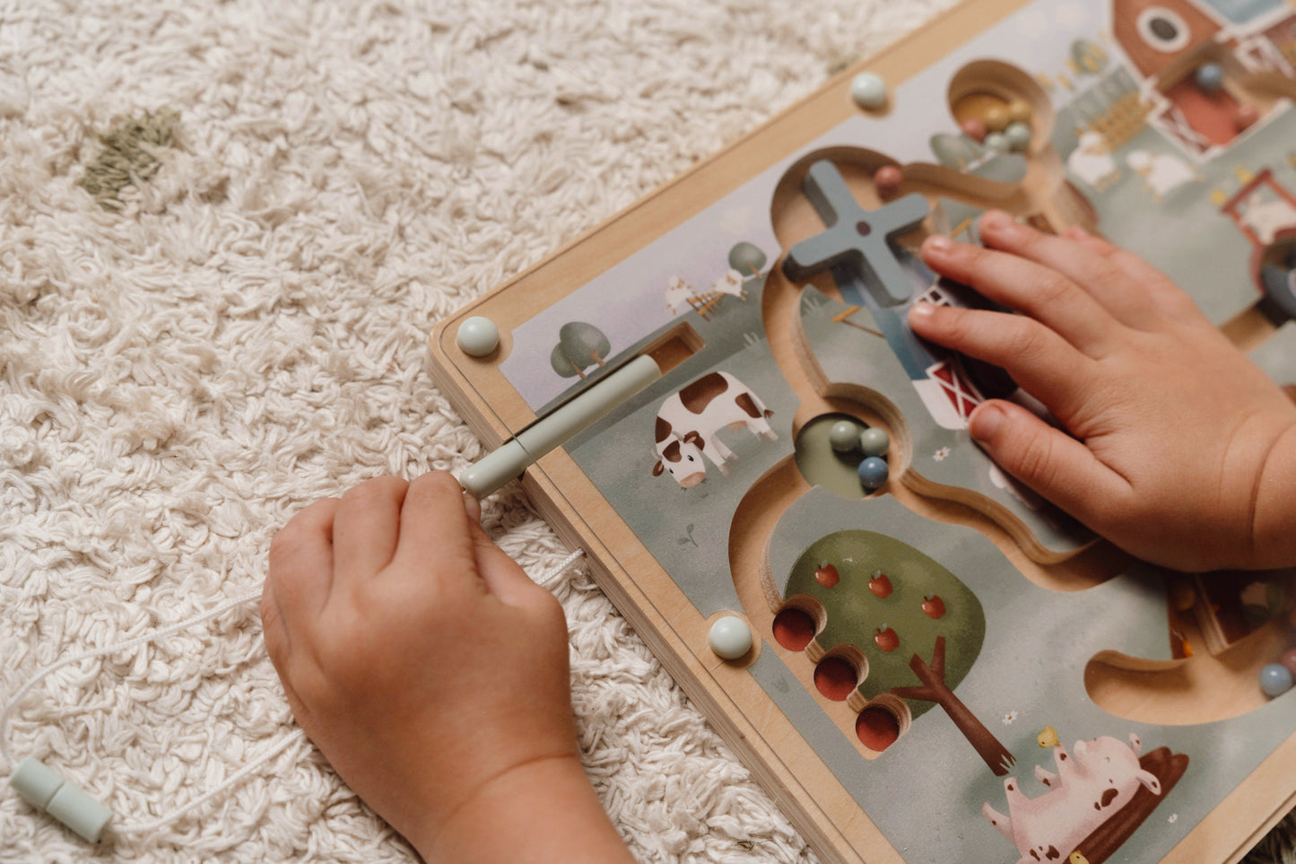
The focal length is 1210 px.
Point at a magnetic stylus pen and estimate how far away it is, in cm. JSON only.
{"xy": [558, 427], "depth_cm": 29.1}
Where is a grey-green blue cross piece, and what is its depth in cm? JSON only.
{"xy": [856, 236], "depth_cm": 32.2}
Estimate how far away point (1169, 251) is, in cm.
33.5
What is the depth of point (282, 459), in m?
0.301
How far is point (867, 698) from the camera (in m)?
0.287
